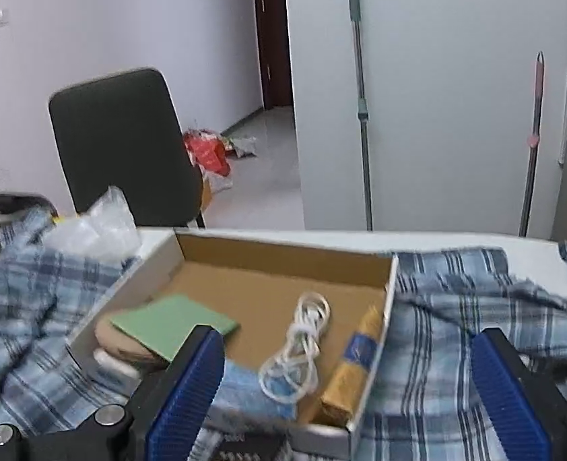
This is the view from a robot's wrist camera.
Q: depth from camera for pixel (250, 30)
A: approximately 3773 millimetres
Q: Tell me how far into the scene pixel (162, 182) sits, measured from the camera.
A: approximately 1195 millimetres
Q: I'd like the distance from the camera to pixel (300, 212).
A: approximately 2226 millimetres
Q: Checking: how far is pixel (213, 379) from my camera right now?
A: approximately 104 millimetres
Q: Estimate the distance from the camera to pixel (242, 323).
A: approximately 364 millimetres
Q: Calculate the distance from pixel (300, 212) to pixel (250, 30).
A: approximately 2472 millimetres
Q: Pixel (127, 294) vs pixel (162, 65): is the first one farther from the camera? (yes/no)
A: no
Q: Pixel (162, 182) is how far from pixel (127, 294)?
A: approximately 871 millimetres
